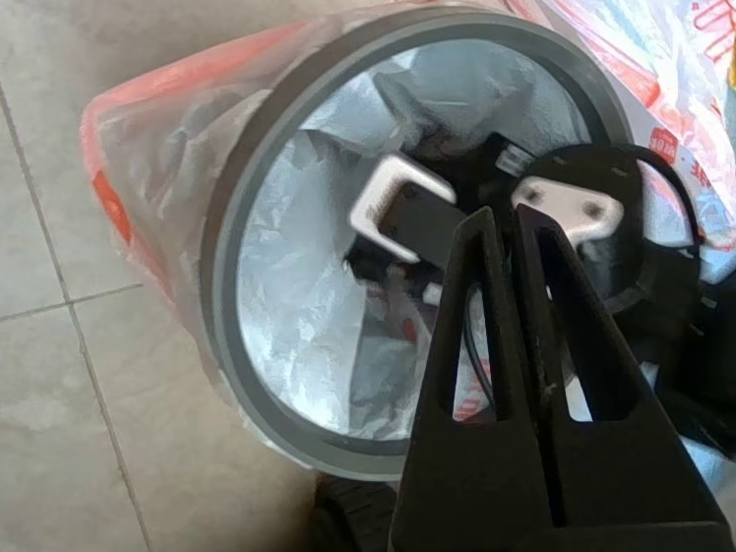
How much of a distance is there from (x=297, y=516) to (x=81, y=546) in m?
0.206

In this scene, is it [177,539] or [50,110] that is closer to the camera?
[50,110]

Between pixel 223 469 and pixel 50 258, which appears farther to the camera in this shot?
pixel 223 469

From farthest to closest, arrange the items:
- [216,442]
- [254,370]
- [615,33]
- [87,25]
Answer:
[216,442]
[615,33]
[87,25]
[254,370]

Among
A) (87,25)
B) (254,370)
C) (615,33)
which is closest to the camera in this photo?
(254,370)

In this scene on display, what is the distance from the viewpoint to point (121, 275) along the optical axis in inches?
21.54

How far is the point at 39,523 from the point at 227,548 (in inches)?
7.12

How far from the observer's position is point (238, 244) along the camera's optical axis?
27.5 centimetres

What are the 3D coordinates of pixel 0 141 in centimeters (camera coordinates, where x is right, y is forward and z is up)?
(-25.7, 48.5, 9.6)

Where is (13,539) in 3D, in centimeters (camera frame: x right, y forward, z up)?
(-30.0, 59.7, -22.6)

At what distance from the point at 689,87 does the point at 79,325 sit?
1.918ft

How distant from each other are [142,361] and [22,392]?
89 millimetres

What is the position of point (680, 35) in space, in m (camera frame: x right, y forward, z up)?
(0.310, 0.594, 0.239)

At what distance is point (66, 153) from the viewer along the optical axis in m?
0.502

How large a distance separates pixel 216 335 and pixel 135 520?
0.432 meters

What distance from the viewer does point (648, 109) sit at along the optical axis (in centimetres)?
56.9

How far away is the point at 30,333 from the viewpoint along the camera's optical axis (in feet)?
1.764

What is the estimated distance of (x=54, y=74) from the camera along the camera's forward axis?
0.482 meters

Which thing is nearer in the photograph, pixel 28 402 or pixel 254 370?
pixel 254 370

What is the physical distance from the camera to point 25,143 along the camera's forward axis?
0.490 m

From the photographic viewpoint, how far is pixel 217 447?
2.116ft

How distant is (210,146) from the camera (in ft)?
0.931

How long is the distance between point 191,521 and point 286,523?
0.103 meters
